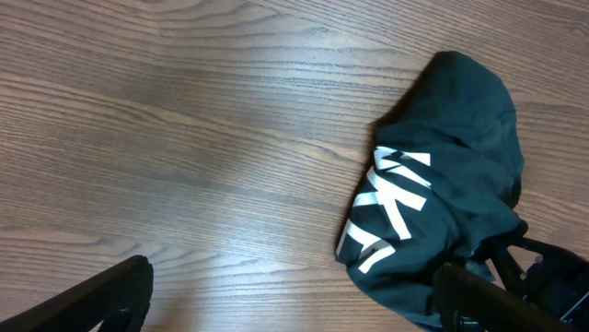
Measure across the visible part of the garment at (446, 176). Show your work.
Actual span ≈ 30.7 cm
Opposite edges: (383, 305), (497, 76)
Span in the image = √((497 − 383)² + (305 − 76)²) = 256 px
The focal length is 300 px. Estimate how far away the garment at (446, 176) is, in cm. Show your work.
Depth = focal length × actual span ÷ span in the image = 300 × 30.7 ÷ 256 = 36.0 cm
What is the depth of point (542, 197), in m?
0.42
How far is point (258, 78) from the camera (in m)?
0.32
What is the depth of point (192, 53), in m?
0.30
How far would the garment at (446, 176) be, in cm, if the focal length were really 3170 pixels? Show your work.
Depth = focal length × actual span ÷ span in the image = 3170 × 30.7 ÷ 256 = 380.2 cm
